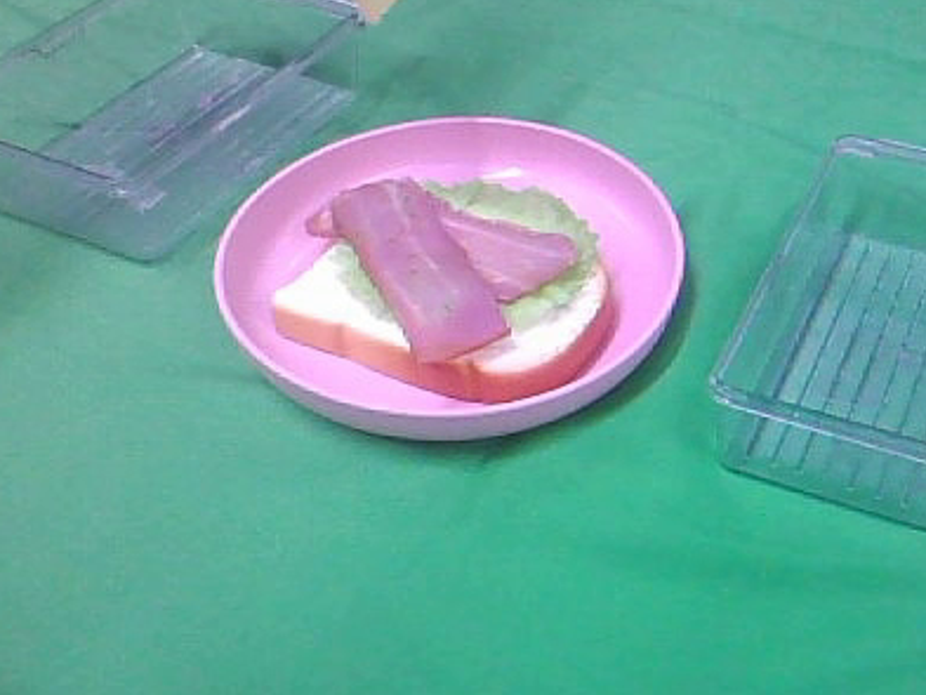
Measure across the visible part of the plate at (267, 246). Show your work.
Real span ≈ 20.2 cm
Edge pixels: (223, 311), (682, 246)
Span in pixels = √((682 - 223)² + (311 - 246)²) = 464 px
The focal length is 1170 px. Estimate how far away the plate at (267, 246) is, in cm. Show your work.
Distance from the camera = focal length × real span / span in pixels = 1170 × 20.2 / 464 = 50.9 cm
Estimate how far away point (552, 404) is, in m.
0.471
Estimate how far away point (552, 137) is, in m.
0.588
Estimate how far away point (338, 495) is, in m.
0.465
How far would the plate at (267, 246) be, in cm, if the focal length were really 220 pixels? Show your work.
Distance from the camera = focal length × real span / span in pixels = 220 × 20.2 / 464 = 9.6 cm
